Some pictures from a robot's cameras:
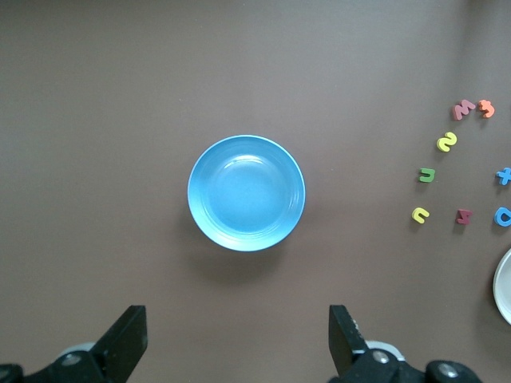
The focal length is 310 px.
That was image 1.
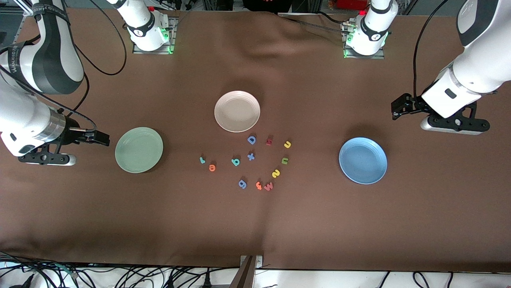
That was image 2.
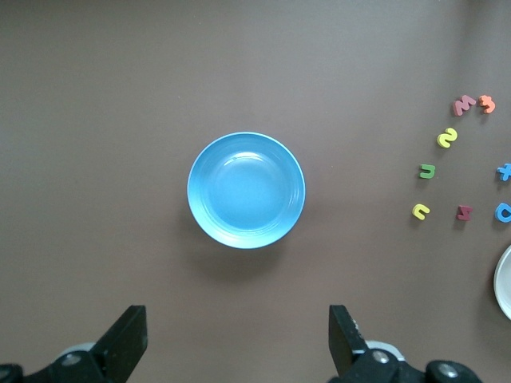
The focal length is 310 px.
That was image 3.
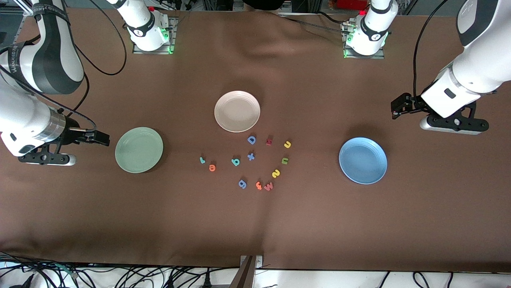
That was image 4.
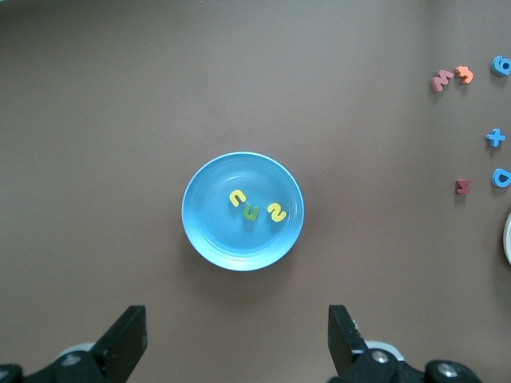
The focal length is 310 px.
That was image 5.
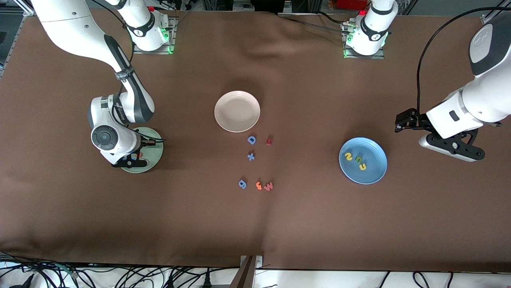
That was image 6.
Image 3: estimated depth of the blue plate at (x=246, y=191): 21.2 in
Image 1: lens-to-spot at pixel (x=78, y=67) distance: 20.3 in
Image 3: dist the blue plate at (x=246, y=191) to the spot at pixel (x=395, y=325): 14.9 in
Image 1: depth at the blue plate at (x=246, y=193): 21.2 in
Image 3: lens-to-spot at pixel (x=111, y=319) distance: 22.7 in
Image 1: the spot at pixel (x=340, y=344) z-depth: 5.0 in
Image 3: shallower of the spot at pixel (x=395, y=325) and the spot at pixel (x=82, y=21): the spot at pixel (x=82, y=21)
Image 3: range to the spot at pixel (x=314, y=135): 20.9 in
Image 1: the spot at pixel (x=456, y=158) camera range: 21.1 in
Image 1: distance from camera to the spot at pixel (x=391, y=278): 22.3 in
